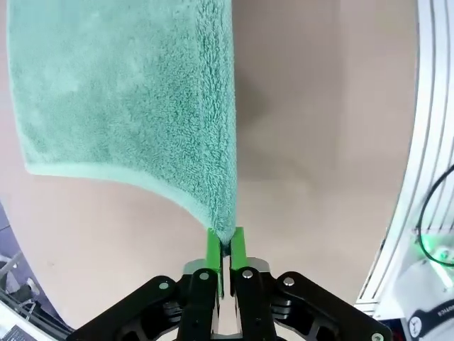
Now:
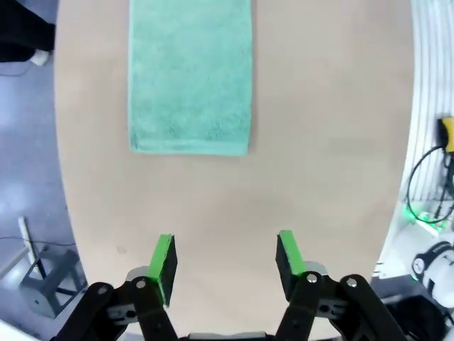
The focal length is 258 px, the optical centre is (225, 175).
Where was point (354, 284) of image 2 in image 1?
on the gripper
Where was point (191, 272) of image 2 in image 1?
[109, 297]
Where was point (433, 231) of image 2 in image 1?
[446, 281]
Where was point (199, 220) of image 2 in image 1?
[96, 249]
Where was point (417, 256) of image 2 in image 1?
[416, 314]
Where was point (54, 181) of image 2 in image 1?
hidden
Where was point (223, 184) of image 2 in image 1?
[105, 215]
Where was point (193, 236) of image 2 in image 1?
[97, 264]
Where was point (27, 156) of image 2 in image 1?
hidden
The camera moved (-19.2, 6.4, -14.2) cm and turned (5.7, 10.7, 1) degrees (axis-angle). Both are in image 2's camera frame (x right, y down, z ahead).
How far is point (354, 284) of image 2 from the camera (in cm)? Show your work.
Same point in image 1: it moves with the camera, so can't triangulate
Estimated depth ≈ 9.3 cm
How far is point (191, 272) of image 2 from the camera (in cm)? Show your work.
Same point in image 1: (109, 297)
Lens distortion: too large to triangulate
Estimated depth ≈ 44.5 cm
